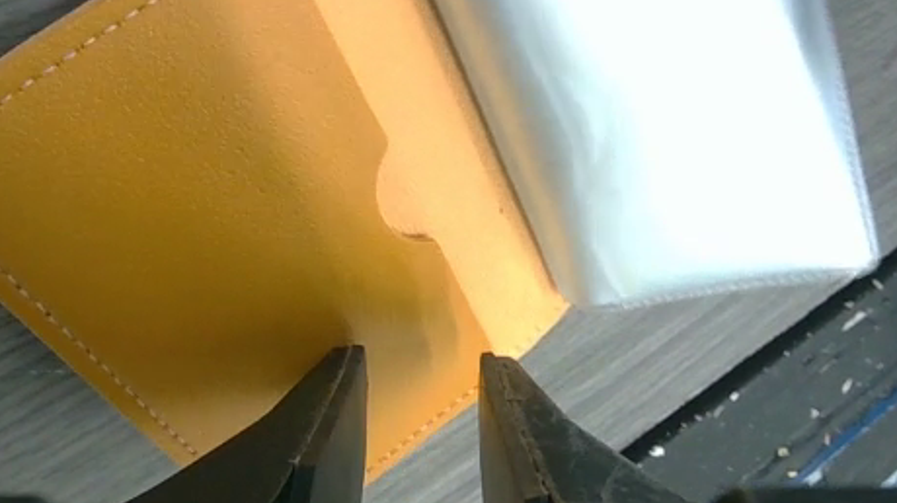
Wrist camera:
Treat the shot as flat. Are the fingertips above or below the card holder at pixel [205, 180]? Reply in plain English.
In the shot, the fingertips are below the card holder at pixel [205, 180].
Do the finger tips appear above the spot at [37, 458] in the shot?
Yes.
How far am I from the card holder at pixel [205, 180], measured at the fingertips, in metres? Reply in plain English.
The gap is 0.051 m.
